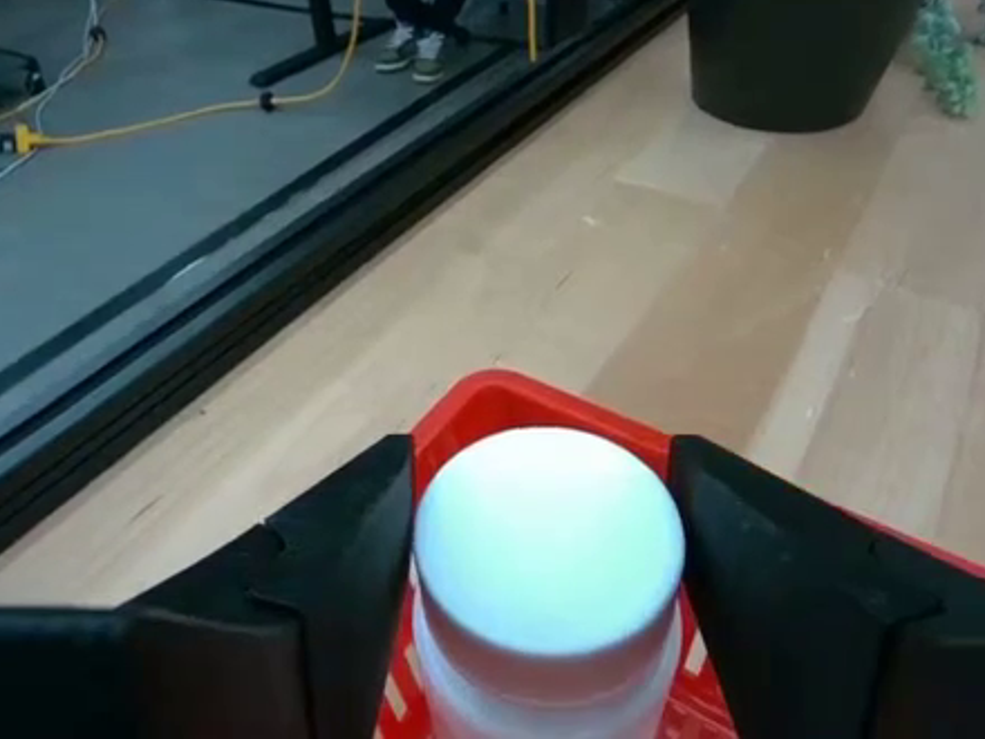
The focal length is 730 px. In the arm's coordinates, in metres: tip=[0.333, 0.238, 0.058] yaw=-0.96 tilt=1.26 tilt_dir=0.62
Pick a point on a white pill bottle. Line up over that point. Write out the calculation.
White pill bottle: pixel (549, 543)
Where the gripper would land: (515, 680)
Offset right in the image ≈ 0.001 m
Offset up in the image ≈ -0.021 m (measured parallel to the ground, though from here the point appears above the landing spot)
Image right, in the arm's axes = (cos(yaw), sin(yaw)) = (cos(-0.96), sin(-0.96)) = (0.574, -0.819)
Image up, in the arm's axes = (-sin(yaw), cos(yaw)) = (0.819, 0.574)
Move = offset right · image right + offset up · image up = 0.001 · (0.574, -0.819) + (-0.021) · (0.819, 0.574) = (-0.017, -0.013) m
Goal = tip + move = (0.333, 0.238) + (-0.017, -0.013) = (0.316, 0.225) m
Distance to move = √((-0.017)² + (-0.013)²) = 0.021 m
Already lined up (within 0.02 m)? 0.021 ≥ 0.02, so no
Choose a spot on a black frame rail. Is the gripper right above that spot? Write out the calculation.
Black frame rail: pixel (247, 301)
Where the gripper would land: (515, 680)
Offset right in the image ≈ -0.077 m
Offset up in the image ≈ 0.111 m
Image right, in the arm's axes = (cos(yaw), sin(yaw)) = (cos(-0.96), sin(-0.96)) = (0.574, -0.819)
Image up, in the arm's axes = (-sin(yaw), cos(yaw)) = (0.819, 0.574)
Move = offset right · image right + offset up · image up = -0.077 · (0.574, -0.819) + 0.111 · (0.819, 0.574) = (0.047, 0.127) m
Goal = tip + move = (0.333, 0.238) + (0.047, 0.127) = (0.380, 0.365) m
Distance to move = √(0.047² + 0.127²) = 0.135 m
Lined up (within 0.02 m)? 0.135 ≥ 0.02, so no
